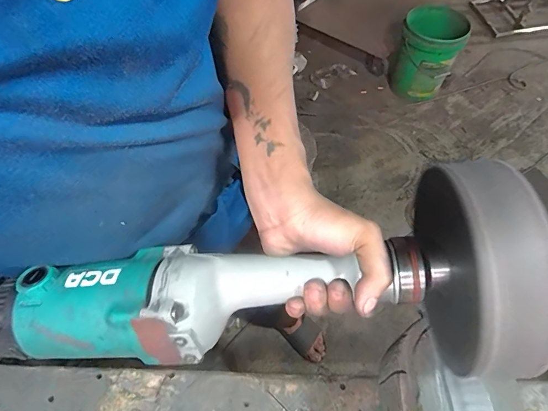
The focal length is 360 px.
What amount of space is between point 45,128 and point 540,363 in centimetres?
31.5

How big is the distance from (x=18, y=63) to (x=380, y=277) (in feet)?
0.80

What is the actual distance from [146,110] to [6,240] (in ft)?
0.44

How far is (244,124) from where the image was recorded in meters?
0.32

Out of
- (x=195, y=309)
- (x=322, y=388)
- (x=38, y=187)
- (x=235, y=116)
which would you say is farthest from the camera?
(x=322, y=388)

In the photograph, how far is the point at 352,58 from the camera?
2.15 meters

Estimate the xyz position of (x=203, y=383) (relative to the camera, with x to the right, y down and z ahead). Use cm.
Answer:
(-9.1, 23.1, 45.8)

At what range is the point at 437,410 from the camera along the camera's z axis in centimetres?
31.5

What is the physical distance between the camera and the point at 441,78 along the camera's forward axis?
1918 millimetres

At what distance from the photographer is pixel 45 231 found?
0.25 m

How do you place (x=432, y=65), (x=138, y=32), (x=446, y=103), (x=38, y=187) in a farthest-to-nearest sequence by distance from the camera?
(x=446, y=103) → (x=432, y=65) → (x=38, y=187) → (x=138, y=32)

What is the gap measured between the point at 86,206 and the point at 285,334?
119.3cm

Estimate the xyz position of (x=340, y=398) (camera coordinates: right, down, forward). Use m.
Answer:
(0.084, 0.245, 0.450)

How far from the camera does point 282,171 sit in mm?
297

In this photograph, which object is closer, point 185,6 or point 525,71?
point 185,6

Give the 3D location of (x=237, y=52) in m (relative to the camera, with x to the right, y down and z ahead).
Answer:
(-0.032, -0.134, 0.319)

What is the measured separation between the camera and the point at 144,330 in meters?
0.27

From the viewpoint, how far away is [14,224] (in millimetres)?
225

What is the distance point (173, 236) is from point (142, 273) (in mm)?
74

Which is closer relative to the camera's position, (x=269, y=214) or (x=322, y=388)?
(x=269, y=214)

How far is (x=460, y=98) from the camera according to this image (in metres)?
2.06

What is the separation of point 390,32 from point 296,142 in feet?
6.92
